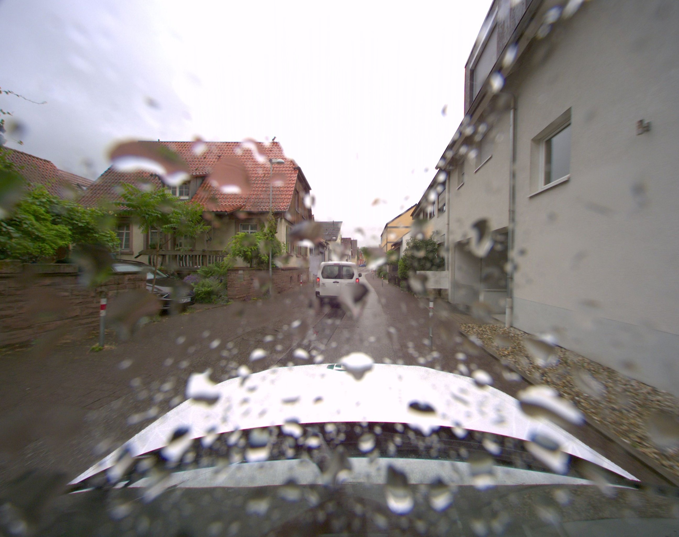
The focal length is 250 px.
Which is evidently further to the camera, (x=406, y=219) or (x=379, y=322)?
(x=406, y=219)

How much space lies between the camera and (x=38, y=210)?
6583 millimetres

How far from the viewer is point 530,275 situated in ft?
18.7

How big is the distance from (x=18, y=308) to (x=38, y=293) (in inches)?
13.1

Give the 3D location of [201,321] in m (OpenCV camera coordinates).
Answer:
(-3.84, 1.45, 6.81)

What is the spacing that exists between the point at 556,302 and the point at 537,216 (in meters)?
1.87

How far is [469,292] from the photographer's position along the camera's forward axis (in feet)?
39.3

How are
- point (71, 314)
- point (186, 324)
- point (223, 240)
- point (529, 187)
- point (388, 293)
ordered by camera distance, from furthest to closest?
1. point (388, 293)
2. point (223, 240)
3. point (186, 324)
4. point (529, 187)
5. point (71, 314)

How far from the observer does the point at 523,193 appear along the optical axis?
19.7 ft

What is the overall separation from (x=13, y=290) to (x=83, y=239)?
243 inches

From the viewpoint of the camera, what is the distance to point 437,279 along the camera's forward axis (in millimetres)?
12494

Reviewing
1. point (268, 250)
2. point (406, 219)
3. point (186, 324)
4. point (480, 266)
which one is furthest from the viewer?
point (406, 219)

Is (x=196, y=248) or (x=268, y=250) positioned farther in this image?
(x=196, y=248)

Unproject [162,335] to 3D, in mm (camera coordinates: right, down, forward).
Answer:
(-3886, 1445, 5423)

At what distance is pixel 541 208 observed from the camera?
533cm

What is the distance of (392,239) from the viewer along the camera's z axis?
46785 mm

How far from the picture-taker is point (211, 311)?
821 centimetres

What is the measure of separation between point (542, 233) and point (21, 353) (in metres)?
9.89

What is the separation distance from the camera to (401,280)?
53.9 ft

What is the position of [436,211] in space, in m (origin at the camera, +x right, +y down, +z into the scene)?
(5.56, -3.28, 15.30)

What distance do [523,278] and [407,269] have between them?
375 inches

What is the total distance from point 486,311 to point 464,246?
15.2 feet

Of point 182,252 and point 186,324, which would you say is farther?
point 182,252
